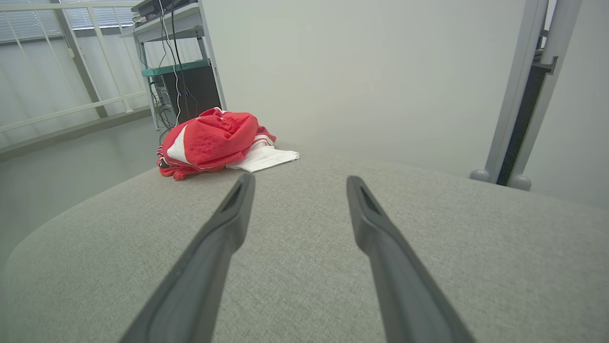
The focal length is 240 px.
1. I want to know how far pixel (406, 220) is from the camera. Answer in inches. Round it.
10 in
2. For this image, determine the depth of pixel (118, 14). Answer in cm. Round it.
228 cm
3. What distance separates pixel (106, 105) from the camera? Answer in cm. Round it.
239 cm
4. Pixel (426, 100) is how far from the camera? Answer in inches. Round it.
23 in
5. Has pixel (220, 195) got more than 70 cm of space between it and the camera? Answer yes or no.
no
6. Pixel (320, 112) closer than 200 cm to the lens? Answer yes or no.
yes
